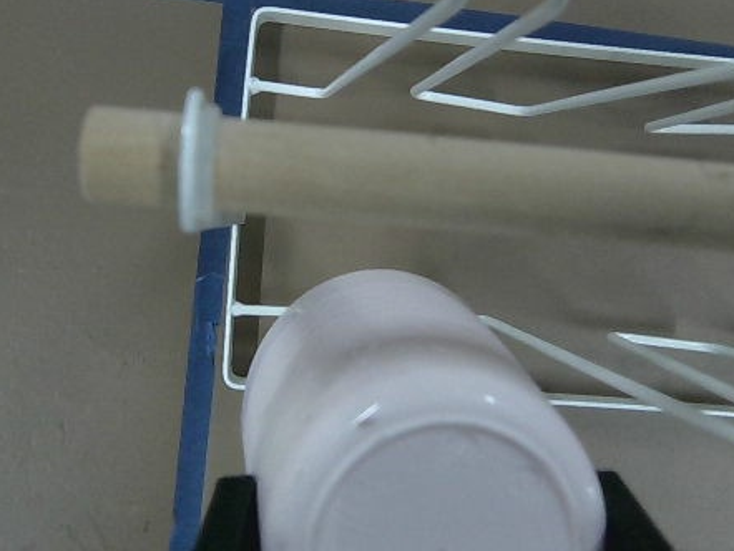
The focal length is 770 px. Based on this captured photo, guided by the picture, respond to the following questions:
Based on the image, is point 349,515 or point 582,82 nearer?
point 349,515

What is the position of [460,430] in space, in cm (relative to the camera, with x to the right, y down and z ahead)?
(1.6, 2.7, 13.5)

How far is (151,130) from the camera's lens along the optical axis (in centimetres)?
10.2

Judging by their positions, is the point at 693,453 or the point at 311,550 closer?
the point at 311,550

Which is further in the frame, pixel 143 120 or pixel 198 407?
pixel 198 407

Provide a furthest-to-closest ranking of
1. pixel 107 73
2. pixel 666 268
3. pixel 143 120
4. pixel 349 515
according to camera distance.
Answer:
pixel 666 268 > pixel 107 73 > pixel 349 515 > pixel 143 120

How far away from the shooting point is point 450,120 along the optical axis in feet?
0.912

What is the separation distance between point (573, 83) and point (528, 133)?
0.081ft

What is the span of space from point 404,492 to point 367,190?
2.32 inches

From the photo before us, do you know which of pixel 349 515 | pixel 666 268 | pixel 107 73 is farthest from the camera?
pixel 666 268

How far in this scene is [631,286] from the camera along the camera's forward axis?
0.289m

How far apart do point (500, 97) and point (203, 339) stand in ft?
0.454

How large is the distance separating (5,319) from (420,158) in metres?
0.213

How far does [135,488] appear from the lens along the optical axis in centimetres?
27.7

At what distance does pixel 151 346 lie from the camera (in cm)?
27.4

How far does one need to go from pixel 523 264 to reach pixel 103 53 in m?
0.168

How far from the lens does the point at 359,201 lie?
10.4cm

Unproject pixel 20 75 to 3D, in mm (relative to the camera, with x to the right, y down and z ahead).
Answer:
(-120, -69, 262)

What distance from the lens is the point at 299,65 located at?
0.890 ft

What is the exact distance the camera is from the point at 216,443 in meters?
0.278

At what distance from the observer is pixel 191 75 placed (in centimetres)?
26.8

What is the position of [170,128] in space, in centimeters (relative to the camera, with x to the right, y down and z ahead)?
(-2.6, -2.0, 10.2)

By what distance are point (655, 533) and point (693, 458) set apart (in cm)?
18.5
